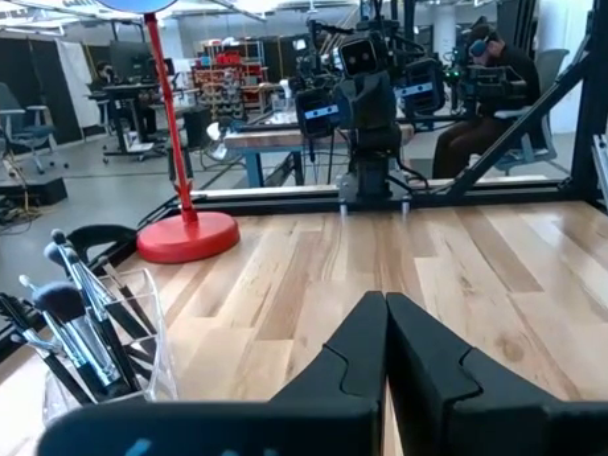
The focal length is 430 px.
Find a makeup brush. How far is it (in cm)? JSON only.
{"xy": [58, 298], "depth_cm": 26.2}
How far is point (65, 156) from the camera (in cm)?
474.6
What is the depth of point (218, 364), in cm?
38.0
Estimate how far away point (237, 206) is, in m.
0.76
